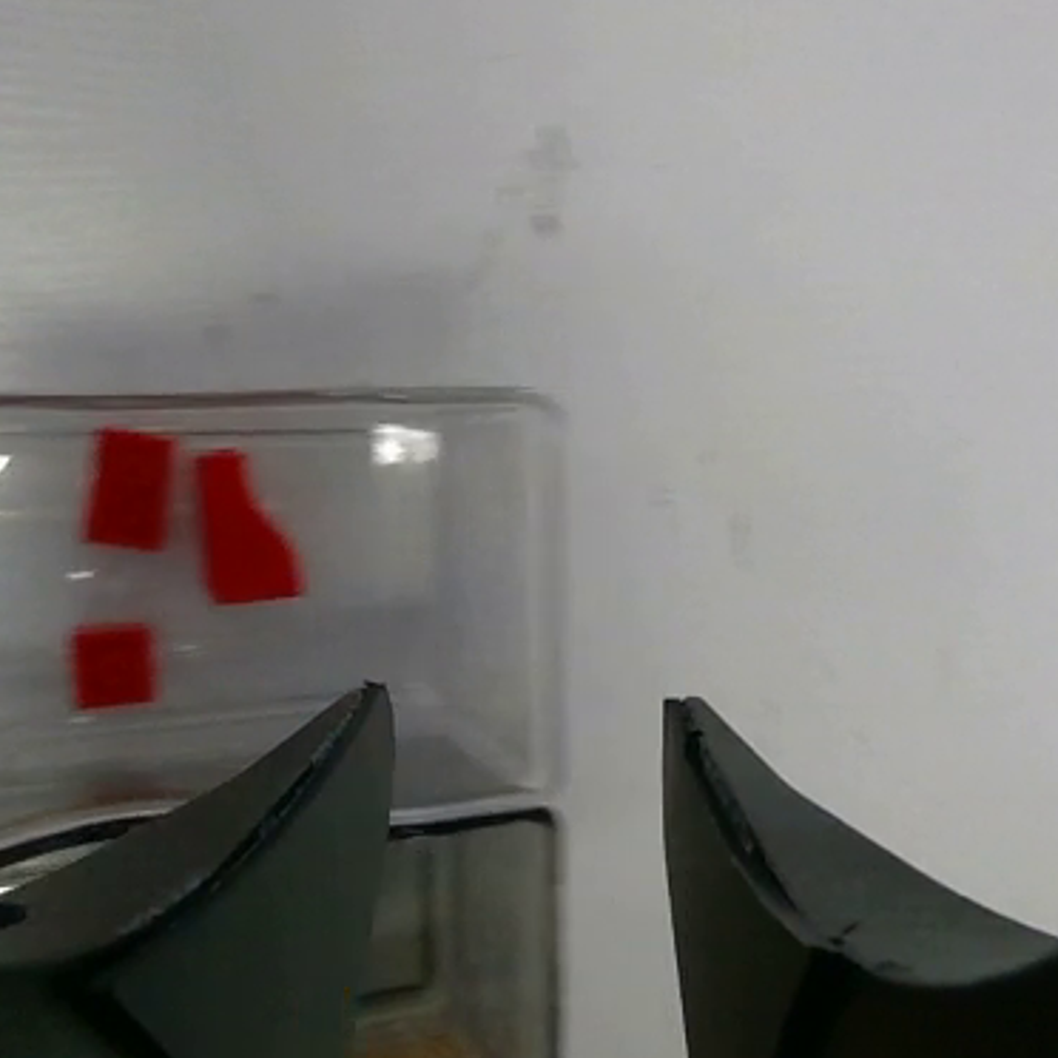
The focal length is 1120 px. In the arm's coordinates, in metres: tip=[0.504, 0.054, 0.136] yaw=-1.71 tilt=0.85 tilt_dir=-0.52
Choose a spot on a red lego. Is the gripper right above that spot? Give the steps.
Red lego: at (251, 561)
Where the gripper would land: (340, 604)
Offset right in the image ≈ -0.022 m
Offset up in the image ≈ 0.012 m
Image right, in the arm's axes = (cos(yaw), sin(yaw)) = (cos(-1.71), sin(-1.71)) = (-0.139, -0.990)
Image up, in the arm's axes = (-sin(yaw), cos(yaw)) = (0.990, -0.139)
Move = offset right × image right + offset up × image up = -0.022 × (-0.139, -0.990) + 0.012 × (0.990, -0.139) = (0.015, 0.020) m
Target = tip + move = (0.504, 0.054) + (0.015, 0.020) = (0.519, 0.074) m
Length of the move = √(0.015² + 0.020²) = 0.025 m
Lined up (within 0.02 m)? 0.025 ≥ 0.02, so no
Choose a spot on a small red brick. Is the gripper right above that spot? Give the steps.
Small red brick: at (112, 655)
Where the gripper would land: (340, 604)
Offset right in the image ≈ -0.050 m
Offset up in the image ≈ -0.009 m
Image right, in the arm's axes = (cos(yaw), sin(yaw)) = (cos(-1.71), sin(-1.71)) = (-0.139, -0.990)
Image up, in the arm's axes = (-sin(yaw), cos(yaw)) = (0.990, -0.139)
Move = offset right × image right + offset up × image up = -0.050 × (-0.139, -0.990) + (-0.009) × (0.990, -0.139) = (-0.002, 0.051) m
Target = tip + move = (0.504, 0.054) + (-0.002, 0.051) = (0.502, 0.105) m
Length of the move = √((-0.002)² + 0.051²) = 0.051 m
Lined up (within 0.02 m)? 0.051 ≥ 0.02, so no
